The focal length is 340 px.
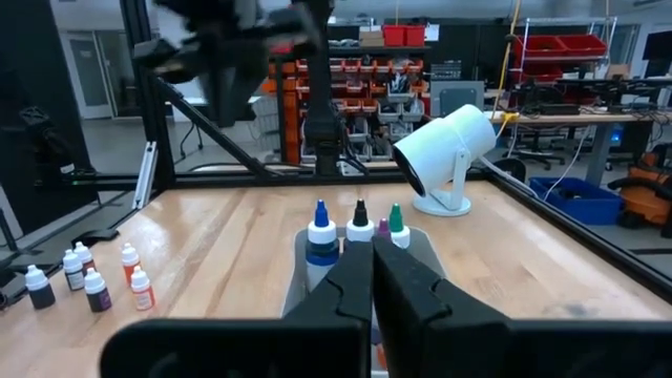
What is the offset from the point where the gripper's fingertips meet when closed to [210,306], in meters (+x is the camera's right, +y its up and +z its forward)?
(-0.151, -0.109, 0.267)

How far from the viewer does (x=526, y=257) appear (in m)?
0.46

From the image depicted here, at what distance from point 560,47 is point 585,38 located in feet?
0.83

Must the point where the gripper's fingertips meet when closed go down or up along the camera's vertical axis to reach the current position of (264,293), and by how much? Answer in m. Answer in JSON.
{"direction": "down", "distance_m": 0.101}

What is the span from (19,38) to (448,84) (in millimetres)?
2887

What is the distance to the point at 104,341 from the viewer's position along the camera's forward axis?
0.33 m

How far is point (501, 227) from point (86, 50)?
5.16m

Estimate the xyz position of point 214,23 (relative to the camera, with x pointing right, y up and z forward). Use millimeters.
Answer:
(-112, 153, 309)

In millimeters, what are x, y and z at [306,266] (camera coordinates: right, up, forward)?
(-34, -81, 367)

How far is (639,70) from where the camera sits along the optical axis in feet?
10.66

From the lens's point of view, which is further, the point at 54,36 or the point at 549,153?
the point at 549,153

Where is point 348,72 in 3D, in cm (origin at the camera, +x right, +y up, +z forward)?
(7.0, 77.0, 222.4)

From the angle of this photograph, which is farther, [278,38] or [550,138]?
[550,138]

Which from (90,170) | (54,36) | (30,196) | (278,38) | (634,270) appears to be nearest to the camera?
(278,38)

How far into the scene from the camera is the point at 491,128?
1.837 ft

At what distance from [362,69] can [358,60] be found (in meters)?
0.07

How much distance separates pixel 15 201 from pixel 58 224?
397mm

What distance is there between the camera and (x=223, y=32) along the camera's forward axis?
0.31 m

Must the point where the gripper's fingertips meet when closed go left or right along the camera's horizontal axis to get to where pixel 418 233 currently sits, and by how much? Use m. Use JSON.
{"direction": "right", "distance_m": 0.073}

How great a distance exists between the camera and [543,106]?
2.41m

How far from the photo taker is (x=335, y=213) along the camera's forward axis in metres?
0.62

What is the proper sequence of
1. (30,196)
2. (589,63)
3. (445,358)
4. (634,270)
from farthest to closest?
(589,63) > (30,196) > (634,270) > (445,358)

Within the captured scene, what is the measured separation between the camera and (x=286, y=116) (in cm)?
263.9

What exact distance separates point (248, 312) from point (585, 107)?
3.13m

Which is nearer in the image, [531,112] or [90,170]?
[90,170]

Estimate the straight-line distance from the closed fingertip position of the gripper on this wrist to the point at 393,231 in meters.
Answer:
0.21

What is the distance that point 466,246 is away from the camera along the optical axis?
493 millimetres
